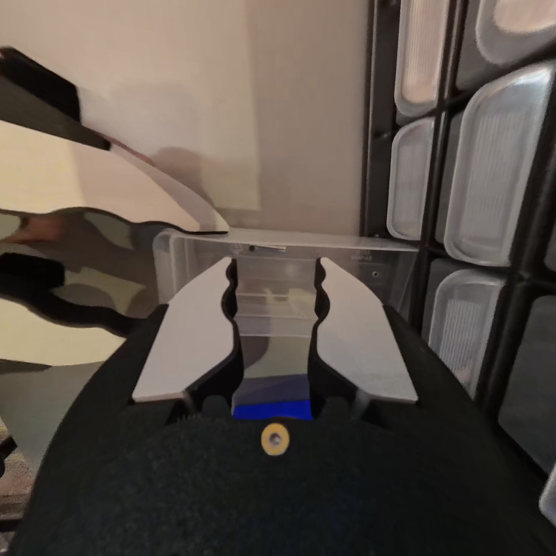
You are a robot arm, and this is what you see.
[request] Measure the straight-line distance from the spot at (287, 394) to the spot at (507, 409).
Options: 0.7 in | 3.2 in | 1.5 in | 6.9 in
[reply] 6.9 in
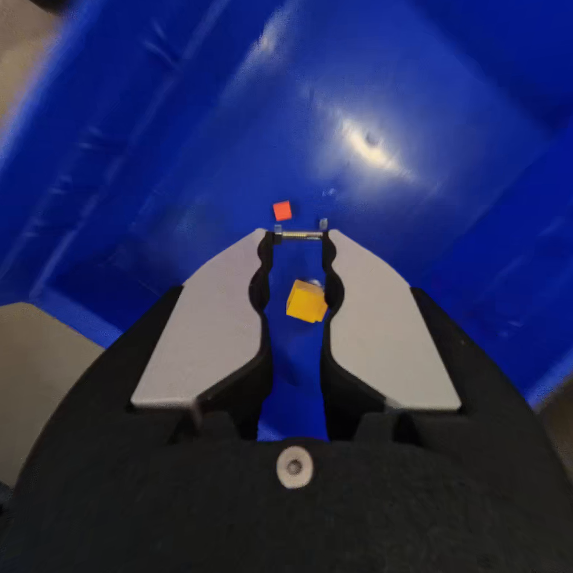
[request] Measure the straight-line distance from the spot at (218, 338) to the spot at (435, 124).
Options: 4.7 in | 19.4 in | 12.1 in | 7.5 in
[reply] 7.5 in
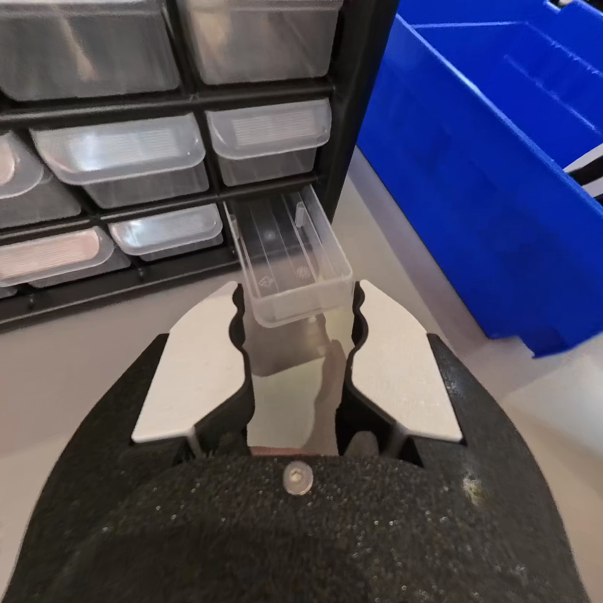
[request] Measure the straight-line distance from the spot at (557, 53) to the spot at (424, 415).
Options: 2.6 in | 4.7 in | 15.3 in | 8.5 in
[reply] 15.3 in
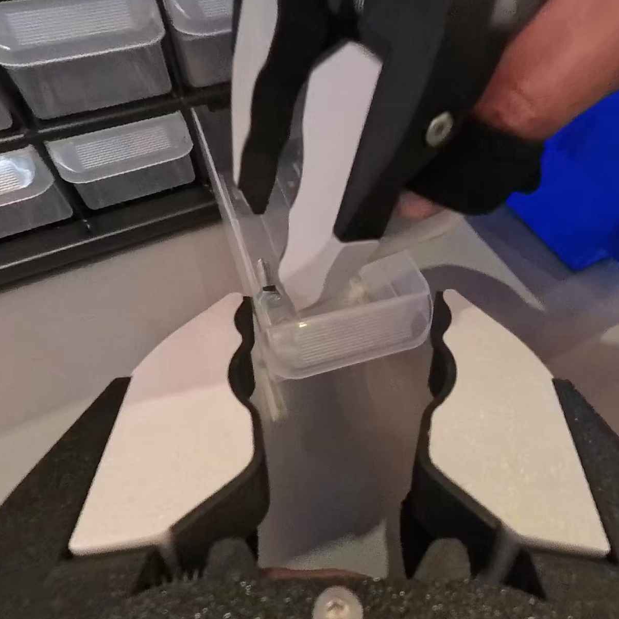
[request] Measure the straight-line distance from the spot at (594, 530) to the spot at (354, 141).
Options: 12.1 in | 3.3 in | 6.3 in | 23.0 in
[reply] 3.3 in
